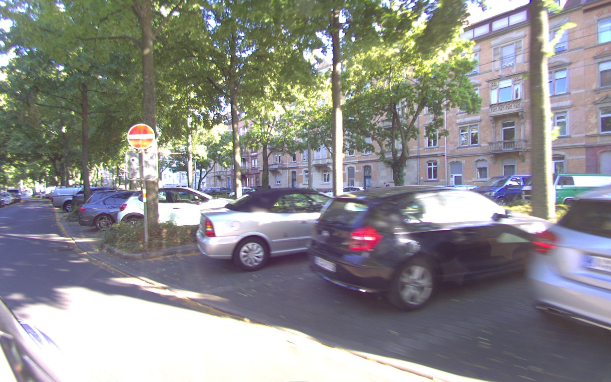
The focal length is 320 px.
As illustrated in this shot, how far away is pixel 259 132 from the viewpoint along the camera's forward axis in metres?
33.9

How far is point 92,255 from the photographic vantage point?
7749 mm

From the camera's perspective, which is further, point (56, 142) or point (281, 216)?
point (56, 142)

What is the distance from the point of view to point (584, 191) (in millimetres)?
2960

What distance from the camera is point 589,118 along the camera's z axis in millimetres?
25968

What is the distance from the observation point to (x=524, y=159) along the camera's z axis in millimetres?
29316

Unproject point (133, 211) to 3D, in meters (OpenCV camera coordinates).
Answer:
(-5.13, 0.64, 9.75)

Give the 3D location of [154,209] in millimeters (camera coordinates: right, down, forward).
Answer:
(-3677, 480, 7969)

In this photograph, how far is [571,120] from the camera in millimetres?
26767

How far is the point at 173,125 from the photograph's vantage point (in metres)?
14.3

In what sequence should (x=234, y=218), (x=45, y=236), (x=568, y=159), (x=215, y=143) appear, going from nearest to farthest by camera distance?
(x=234, y=218) < (x=45, y=236) < (x=568, y=159) < (x=215, y=143)

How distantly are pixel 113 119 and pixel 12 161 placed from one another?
163 feet

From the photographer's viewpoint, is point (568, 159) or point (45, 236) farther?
point (568, 159)

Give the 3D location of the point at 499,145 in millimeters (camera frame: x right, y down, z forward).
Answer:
(19285, -4234, 30817)

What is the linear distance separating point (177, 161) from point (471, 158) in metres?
48.9

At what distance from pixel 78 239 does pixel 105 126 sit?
13.3 m

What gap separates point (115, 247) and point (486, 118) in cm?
3424

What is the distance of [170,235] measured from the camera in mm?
7679

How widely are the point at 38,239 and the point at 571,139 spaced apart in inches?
1422

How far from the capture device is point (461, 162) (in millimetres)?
33660

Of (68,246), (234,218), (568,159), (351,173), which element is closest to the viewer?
(234,218)

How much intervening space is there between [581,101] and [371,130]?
1798 cm

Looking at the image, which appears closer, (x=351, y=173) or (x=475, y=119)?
(x=475, y=119)
